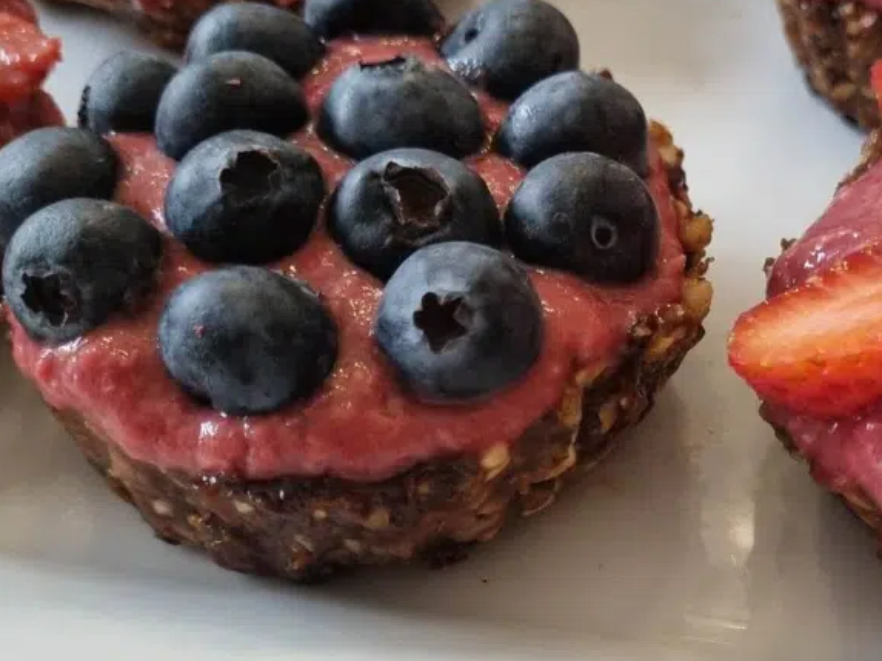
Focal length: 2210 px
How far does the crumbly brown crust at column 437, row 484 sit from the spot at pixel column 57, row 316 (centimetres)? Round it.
4 centimetres.

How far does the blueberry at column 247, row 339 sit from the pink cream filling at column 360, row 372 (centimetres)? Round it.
1 centimetre.

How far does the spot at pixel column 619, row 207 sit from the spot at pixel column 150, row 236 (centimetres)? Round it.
5 centimetres.

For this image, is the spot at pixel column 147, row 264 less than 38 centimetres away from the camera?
Yes.

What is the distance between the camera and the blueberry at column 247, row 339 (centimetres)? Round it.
21 centimetres.

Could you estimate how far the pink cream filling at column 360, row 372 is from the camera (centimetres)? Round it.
21 centimetres.

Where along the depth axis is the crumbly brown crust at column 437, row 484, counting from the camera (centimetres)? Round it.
21 centimetres.

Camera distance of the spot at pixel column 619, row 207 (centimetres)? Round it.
22 centimetres.

